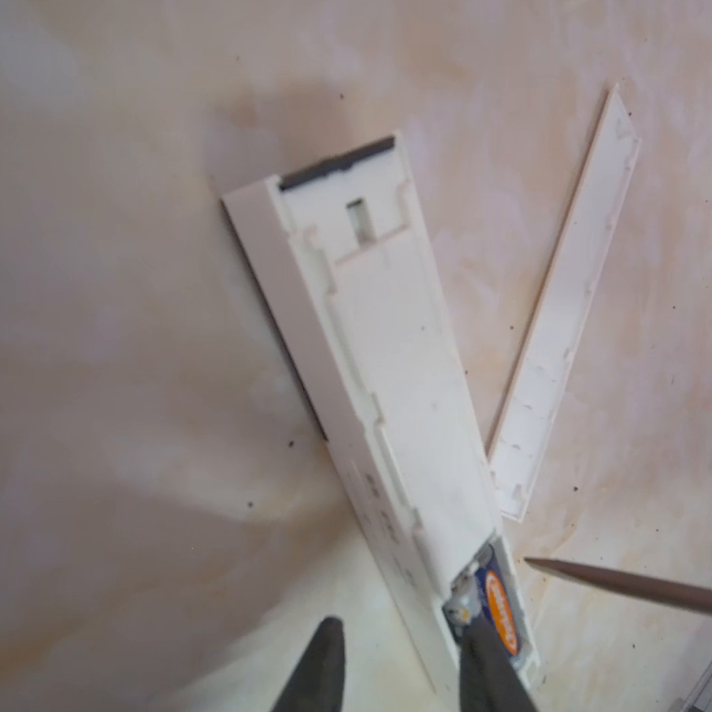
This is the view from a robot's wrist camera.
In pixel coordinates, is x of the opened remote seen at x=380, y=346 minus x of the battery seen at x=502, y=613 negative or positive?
negative
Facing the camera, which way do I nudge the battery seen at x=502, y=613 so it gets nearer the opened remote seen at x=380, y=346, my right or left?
right
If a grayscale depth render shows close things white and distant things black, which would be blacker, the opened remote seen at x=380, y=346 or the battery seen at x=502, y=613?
the battery
